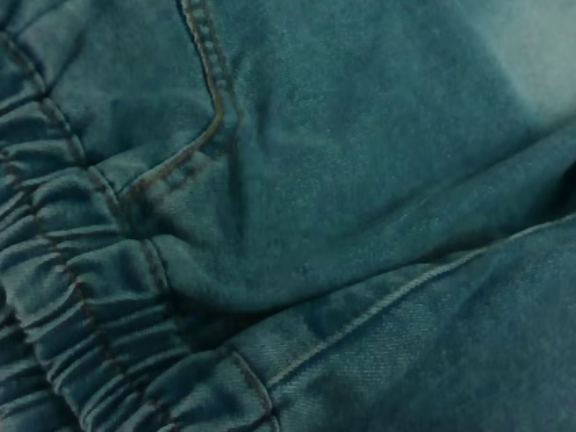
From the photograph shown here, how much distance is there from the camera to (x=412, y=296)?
259 mm

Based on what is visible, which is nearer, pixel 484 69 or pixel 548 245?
pixel 548 245

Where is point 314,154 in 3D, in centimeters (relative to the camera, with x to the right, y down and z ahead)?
(0.9, -2.1, 27.9)

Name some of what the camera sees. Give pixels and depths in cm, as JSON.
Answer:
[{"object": "gathered waistband", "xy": [48, 337], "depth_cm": 20.3}]

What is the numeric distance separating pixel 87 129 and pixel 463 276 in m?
0.129

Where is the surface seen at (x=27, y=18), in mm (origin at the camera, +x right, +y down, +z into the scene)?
(-78, -59, 243)

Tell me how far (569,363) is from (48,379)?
19.1 cm

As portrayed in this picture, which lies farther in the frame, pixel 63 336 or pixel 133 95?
pixel 133 95

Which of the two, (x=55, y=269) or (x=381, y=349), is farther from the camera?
(x=381, y=349)

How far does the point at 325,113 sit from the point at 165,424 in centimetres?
13.4

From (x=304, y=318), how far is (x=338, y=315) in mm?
11

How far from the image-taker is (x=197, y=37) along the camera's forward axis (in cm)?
27.8

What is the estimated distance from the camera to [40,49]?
9.37 inches

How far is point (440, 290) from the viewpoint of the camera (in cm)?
26.6

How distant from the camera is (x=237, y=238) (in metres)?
0.241

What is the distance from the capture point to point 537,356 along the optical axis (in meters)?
0.299

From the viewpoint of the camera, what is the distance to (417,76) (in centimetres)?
33.2

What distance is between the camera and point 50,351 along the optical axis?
8.00 inches
